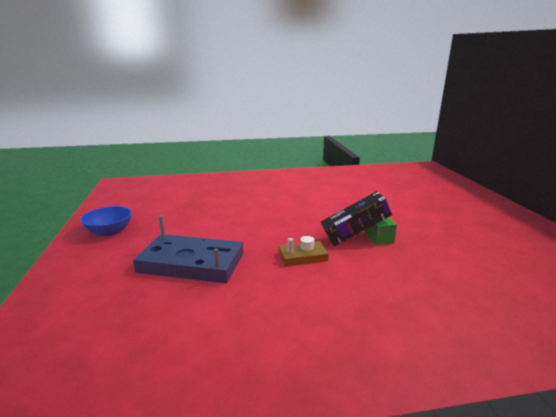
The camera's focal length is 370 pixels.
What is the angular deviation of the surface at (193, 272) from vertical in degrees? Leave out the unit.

0

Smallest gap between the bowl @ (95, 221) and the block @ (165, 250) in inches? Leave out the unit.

4.0

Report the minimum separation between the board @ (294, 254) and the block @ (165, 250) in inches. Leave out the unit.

2.9

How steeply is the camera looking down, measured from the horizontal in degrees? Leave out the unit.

23

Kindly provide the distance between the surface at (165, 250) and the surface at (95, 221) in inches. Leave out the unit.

10.2

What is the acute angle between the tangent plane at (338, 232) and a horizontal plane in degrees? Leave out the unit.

90

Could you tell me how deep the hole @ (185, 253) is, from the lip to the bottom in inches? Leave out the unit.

0.2

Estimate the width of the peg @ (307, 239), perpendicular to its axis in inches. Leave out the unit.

1.1

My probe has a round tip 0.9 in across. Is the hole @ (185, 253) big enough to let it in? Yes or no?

Yes.

